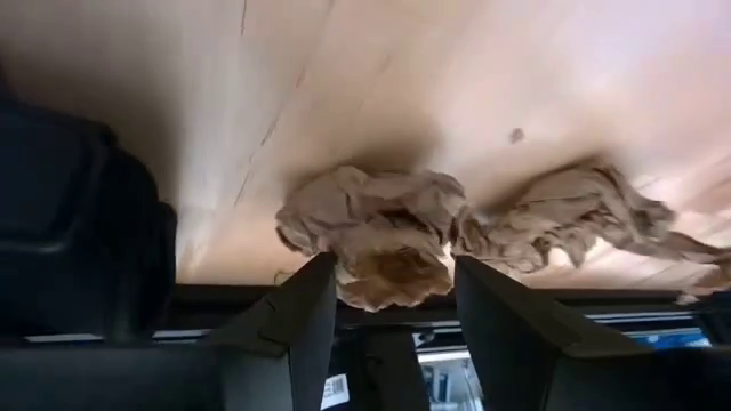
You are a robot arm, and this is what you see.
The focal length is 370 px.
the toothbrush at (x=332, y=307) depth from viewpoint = not in view
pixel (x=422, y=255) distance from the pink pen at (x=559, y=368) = not in this picture
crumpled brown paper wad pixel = (x=384, y=235)
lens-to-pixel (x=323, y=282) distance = 8.4 centimetres
